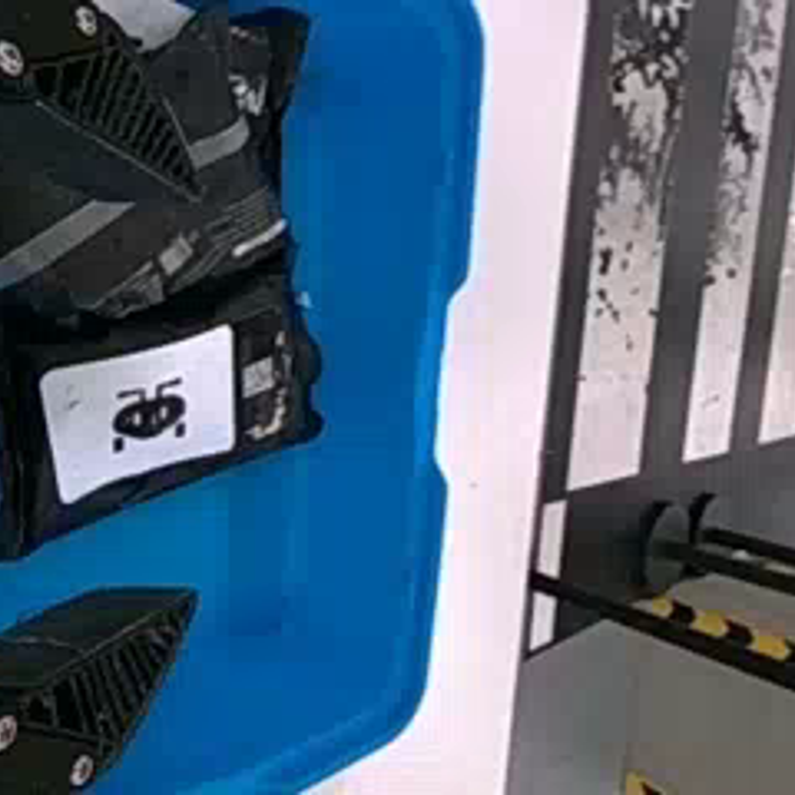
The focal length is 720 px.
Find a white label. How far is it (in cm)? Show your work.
Position in the image: (84, 438)
Opposite edges: (49, 439), (232, 393)
Size in the image = sqrt((232 - 49)^2 + (439 - 393)^2) = 189 px
Physical size: about 6.2 cm
Distance from the camera = focal length * physical size / size in the image = 720 * 6.2 / 189 = 23.6 cm
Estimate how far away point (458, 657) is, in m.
0.46
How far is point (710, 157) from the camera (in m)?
2.31
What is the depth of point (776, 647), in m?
2.18
